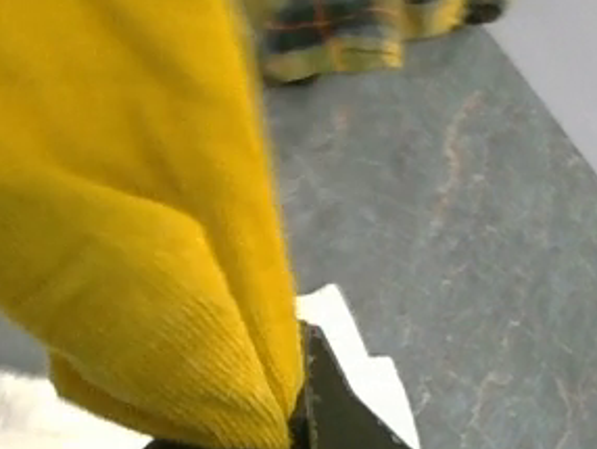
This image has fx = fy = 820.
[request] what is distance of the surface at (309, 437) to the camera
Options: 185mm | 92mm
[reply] 92mm
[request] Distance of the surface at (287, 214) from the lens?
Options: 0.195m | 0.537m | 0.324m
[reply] 0.537m
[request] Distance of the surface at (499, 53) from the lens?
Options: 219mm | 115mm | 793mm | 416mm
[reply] 793mm
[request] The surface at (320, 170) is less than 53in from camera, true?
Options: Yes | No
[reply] Yes
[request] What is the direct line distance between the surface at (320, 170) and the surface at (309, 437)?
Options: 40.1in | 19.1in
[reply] 19.1in
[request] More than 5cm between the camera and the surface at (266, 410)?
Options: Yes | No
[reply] Yes
